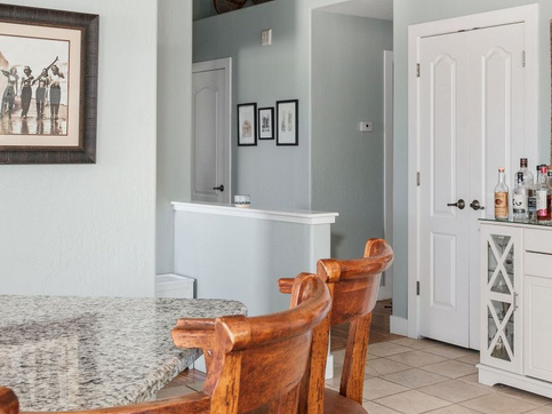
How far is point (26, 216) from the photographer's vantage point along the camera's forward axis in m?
3.43

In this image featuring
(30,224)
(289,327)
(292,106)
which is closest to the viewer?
(289,327)

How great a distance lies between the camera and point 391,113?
6.87 m

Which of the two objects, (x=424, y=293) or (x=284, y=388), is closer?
(x=284, y=388)

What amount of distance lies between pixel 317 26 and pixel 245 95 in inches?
45.3

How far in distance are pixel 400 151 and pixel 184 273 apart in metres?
1.71

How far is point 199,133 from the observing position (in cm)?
771

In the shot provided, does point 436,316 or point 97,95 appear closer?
point 97,95

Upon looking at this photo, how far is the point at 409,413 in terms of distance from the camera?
12.8 ft

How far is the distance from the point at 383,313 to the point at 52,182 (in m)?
3.54

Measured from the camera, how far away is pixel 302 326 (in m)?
1.11

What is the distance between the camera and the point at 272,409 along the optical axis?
1234 mm

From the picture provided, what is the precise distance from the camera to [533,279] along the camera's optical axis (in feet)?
13.2

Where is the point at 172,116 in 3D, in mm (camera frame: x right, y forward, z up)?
(-678, 5225, 602)

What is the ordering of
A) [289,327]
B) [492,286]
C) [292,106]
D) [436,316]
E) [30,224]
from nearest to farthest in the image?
[289,327] < [30,224] < [492,286] < [436,316] < [292,106]

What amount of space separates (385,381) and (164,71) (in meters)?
2.38

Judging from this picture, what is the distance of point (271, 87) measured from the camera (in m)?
6.73

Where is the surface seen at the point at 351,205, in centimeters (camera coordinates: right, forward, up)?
(64, 665, 2)

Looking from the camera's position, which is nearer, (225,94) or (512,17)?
(512,17)

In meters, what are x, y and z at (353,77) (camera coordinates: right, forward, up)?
(0.65, 6.52, 1.09)

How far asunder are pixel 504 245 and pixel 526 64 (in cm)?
111

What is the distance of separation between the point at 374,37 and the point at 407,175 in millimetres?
1685

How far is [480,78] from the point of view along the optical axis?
4804 mm
